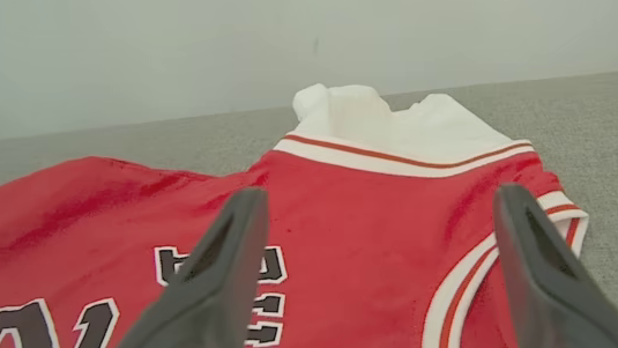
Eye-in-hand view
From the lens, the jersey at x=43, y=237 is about 35.1 cm away.
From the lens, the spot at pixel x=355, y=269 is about 26.3 cm away.
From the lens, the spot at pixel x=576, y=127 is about 34.0 cm away.
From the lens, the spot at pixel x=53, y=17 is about 70.2 cm away.
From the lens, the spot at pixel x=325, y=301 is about 25.1 cm away.
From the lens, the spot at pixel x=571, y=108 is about 36.8 cm away.
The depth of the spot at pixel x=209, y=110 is 71.5 cm.
